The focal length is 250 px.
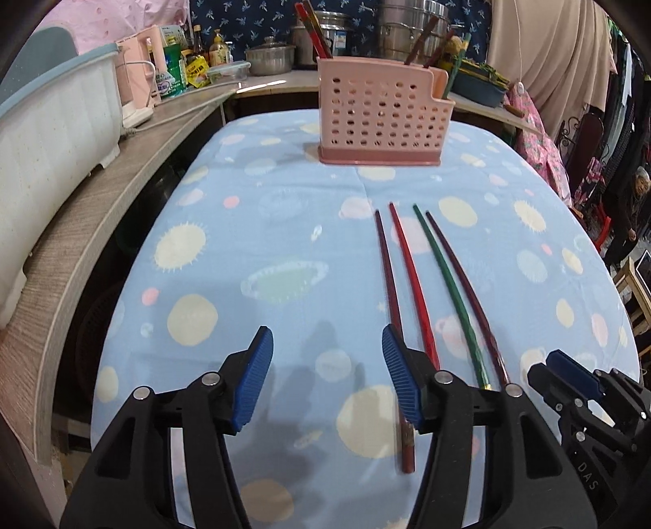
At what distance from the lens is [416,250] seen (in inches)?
8.93

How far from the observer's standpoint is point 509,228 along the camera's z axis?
0.251 metres

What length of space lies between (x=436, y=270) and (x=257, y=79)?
0.831 m

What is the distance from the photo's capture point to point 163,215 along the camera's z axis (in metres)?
0.263

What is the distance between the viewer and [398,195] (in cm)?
27.9

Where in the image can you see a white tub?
[49, 134]

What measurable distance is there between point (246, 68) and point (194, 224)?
2.307 ft

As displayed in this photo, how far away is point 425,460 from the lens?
117 mm

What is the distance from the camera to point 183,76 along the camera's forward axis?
544mm

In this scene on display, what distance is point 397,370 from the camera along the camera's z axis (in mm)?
93

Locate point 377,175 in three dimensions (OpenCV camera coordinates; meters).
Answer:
(0.066, -0.112, 0.302)

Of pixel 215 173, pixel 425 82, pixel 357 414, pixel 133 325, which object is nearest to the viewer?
pixel 357 414

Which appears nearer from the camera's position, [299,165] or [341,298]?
[341,298]

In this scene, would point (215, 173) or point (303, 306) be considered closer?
point (303, 306)

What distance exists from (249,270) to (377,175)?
20.1 centimetres

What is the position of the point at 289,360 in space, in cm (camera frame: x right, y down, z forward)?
(-2.6, 6.8, 16.5)

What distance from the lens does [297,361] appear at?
0.164m

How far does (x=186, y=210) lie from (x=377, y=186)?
23.5 centimetres

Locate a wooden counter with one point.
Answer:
[102,212]

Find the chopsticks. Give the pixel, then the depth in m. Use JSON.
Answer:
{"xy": [416, 285], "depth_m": 0.200}
